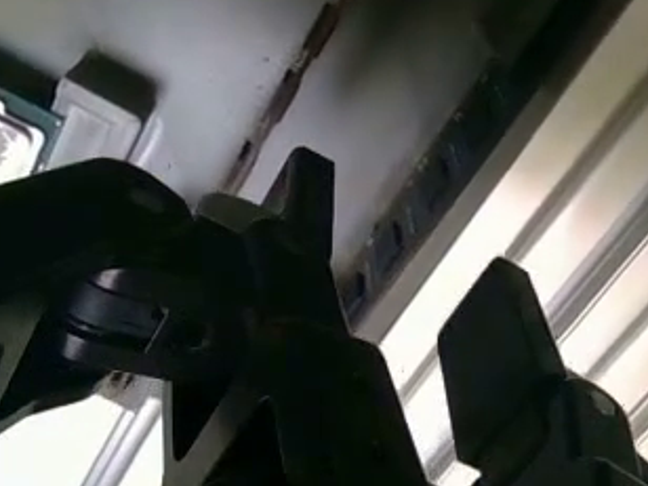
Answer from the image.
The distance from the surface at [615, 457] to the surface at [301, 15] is 0.11 m.
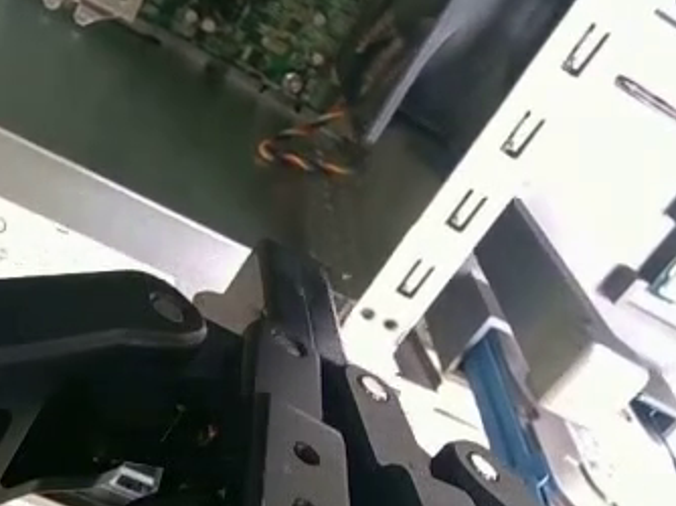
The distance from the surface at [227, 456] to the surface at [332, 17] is 0.27 m.
